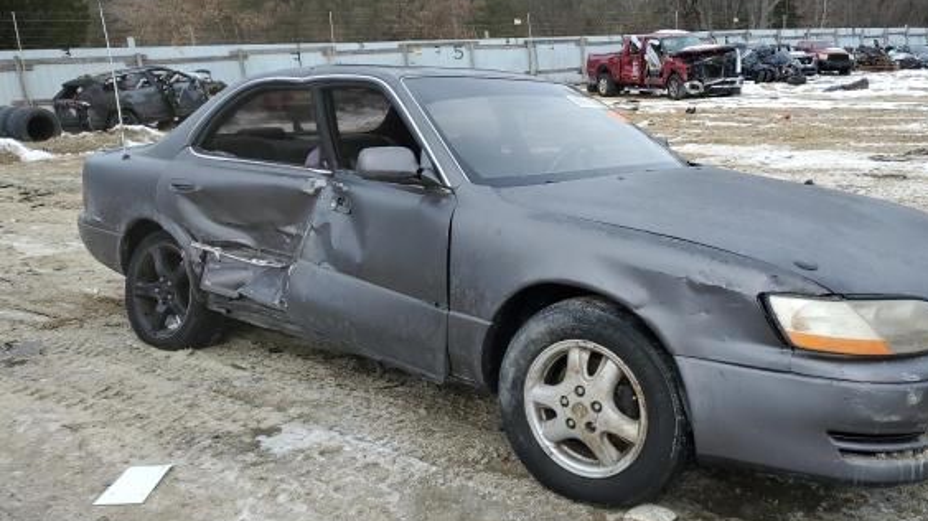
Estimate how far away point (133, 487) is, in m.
3.186
